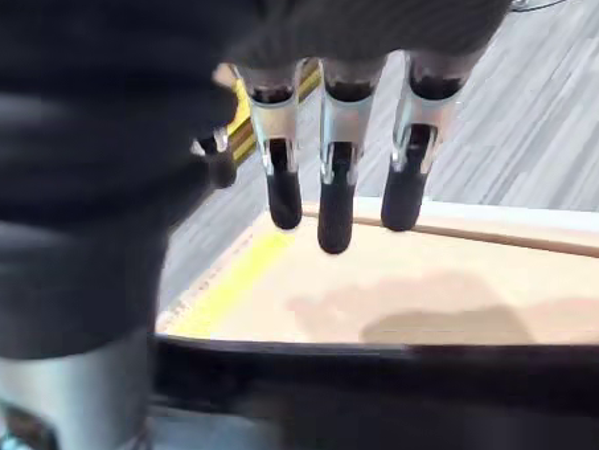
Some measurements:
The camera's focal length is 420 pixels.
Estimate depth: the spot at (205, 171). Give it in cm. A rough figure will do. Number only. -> 8
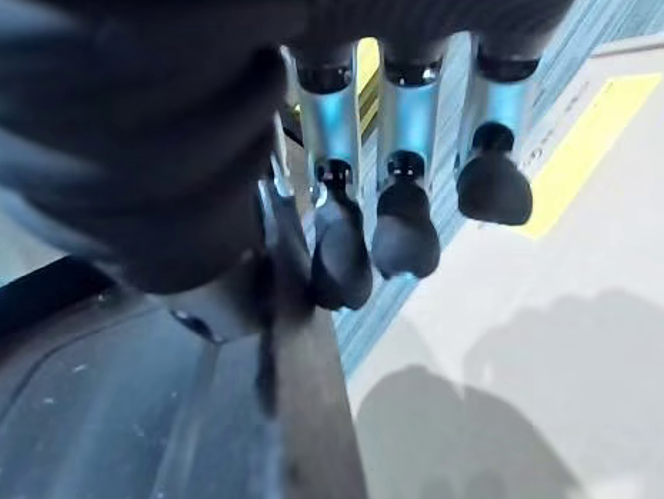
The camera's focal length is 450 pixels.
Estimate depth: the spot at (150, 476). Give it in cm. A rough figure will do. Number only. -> 12
